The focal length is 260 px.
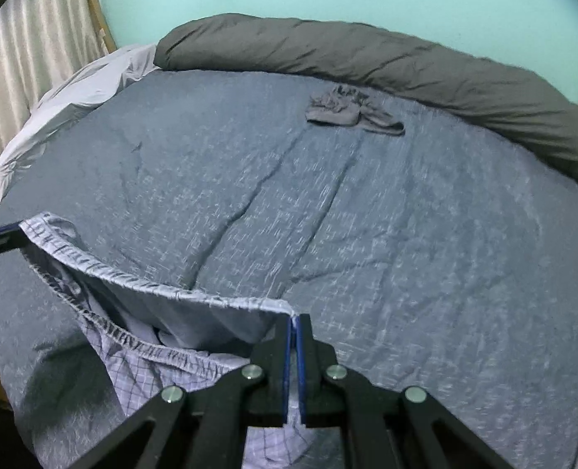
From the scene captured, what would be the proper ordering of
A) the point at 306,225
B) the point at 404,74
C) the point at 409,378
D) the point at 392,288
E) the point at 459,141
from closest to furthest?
the point at 409,378
the point at 392,288
the point at 306,225
the point at 459,141
the point at 404,74

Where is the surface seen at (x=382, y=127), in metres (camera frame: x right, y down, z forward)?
(0.203, -0.239, 0.501)

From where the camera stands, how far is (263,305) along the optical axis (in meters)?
0.131

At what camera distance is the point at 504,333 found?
224 millimetres

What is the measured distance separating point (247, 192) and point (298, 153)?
13.3 cm

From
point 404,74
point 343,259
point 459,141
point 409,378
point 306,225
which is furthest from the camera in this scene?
point 404,74

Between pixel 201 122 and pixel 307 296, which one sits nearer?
pixel 307 296

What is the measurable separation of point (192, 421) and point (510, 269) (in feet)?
1.413

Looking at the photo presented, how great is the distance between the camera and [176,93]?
0.696m

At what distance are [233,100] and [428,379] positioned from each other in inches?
27.99

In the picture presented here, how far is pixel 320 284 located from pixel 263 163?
0.240 metres

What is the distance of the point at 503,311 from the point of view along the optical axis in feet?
0.794

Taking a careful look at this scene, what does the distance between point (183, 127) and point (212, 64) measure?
45.5 cm

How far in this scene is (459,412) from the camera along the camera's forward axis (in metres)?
0.181

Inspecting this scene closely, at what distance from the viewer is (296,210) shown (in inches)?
14.12

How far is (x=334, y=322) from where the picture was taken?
0.853 feet

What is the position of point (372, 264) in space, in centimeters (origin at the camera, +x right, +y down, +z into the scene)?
(10.3, 3.6, 30.0)

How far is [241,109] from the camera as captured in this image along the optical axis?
564 millimetres

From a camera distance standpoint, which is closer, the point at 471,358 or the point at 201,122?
the point at 471,358

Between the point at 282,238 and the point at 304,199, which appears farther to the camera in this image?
the point at 304,199

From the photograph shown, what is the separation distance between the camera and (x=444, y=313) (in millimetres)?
255

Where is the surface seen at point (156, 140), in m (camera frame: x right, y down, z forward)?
(-0.306, -0.226, 0.510)

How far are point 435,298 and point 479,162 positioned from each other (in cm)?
38.9
